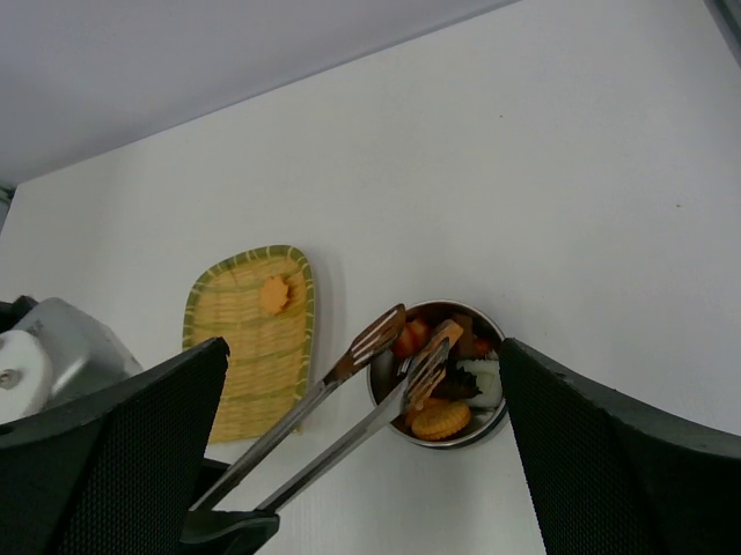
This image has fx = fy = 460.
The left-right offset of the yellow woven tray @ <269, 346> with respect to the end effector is 11 centimeters to the left.
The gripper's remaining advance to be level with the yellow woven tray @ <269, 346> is 18 centimeters.
